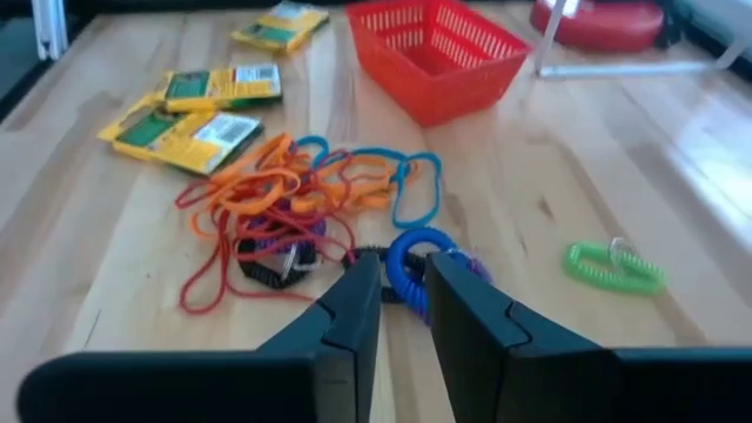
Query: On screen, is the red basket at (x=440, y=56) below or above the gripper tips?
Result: Above
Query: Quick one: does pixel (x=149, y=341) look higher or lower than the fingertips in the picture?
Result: Lower
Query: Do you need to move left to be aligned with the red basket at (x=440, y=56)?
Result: No
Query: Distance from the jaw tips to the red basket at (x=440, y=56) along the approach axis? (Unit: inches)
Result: Approximately 13.9 in
